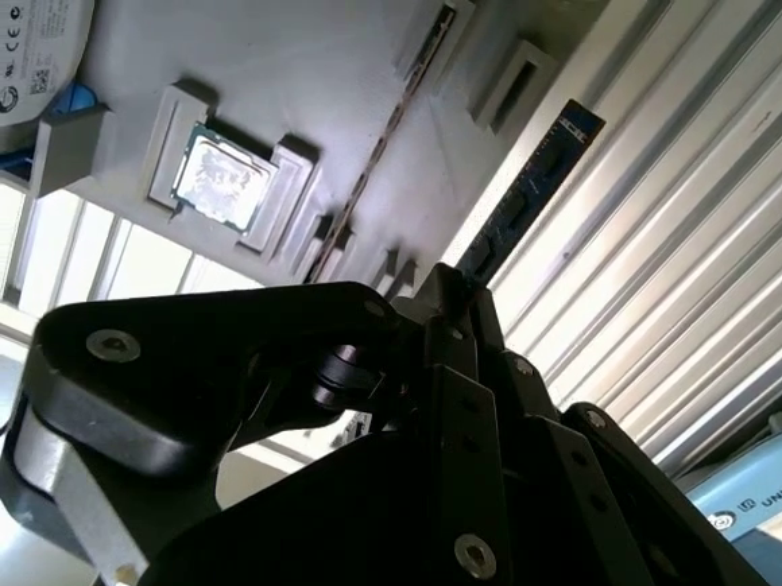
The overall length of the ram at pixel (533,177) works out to 5.2 centimetres.
